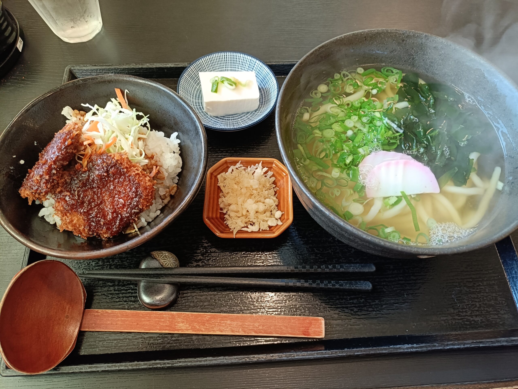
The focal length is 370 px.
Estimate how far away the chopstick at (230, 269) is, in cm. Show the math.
Endpoints: (87, 271), (376, 267)
Actual span ≈ 23.1 cm
Span in pixels = √((376 − 87)² + (271 − 267)²) = 289 px
Depth = focal length × actual span ÷ span in pixels = 370 × 23.1 ÷ 289 = 29.6 cm
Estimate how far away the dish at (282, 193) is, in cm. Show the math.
Endpoints: (204, 197), (292, 197)
Actual span ≈ 7.5 cm
Span in pixels = 292 − 204 = 88 px
Depth = focal length × actual span ÷ span in pixels = 370 × 7.5 ÷ 88 = 31.5 cm
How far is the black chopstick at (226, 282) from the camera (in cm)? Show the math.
Endpoints: (83, 277), (372, 286)
Actual span ≈ 22.7 cm
Span in pixels = √((372 − 83)² + (286 − 277)²) = 289 px
Depth = focal length × actual span ÷ span in pixels = 370 × 22.7 ÷ 289 = 29.1 cm
